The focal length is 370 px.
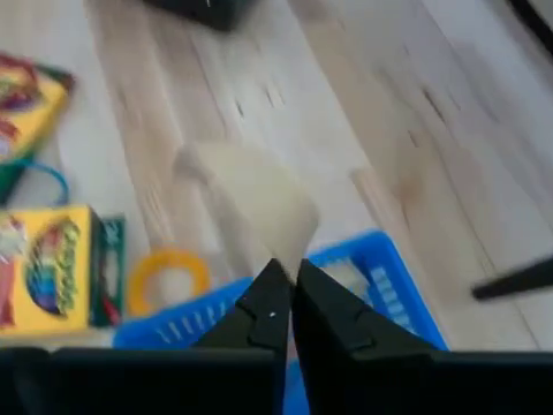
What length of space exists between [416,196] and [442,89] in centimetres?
11.5

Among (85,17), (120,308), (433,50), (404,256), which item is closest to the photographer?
(120,308)

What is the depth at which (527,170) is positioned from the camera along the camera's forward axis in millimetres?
322

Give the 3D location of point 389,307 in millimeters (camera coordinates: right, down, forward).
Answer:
(66, 59, 223)

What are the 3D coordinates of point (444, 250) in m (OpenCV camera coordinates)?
(0.123, 0.032, 0.282)

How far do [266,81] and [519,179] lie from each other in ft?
0.732

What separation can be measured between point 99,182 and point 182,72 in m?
0.116

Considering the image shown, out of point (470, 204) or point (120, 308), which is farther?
point (470, 204)

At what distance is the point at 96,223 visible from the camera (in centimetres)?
23.4

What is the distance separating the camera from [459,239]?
0.943 ft

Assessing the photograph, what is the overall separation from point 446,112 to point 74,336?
0.334m

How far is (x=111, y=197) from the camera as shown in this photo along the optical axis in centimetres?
25.5

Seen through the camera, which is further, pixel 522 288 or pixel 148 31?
pixel 148 31

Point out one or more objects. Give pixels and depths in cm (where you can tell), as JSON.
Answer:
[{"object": "orange ring", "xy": [167, 277]}, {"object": "blue bin", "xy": [373, 288], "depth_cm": 23.0}]

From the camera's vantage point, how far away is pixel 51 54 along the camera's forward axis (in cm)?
29.1

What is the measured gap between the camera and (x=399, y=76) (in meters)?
0.340

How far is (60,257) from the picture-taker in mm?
208

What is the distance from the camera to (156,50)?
1.015 feet
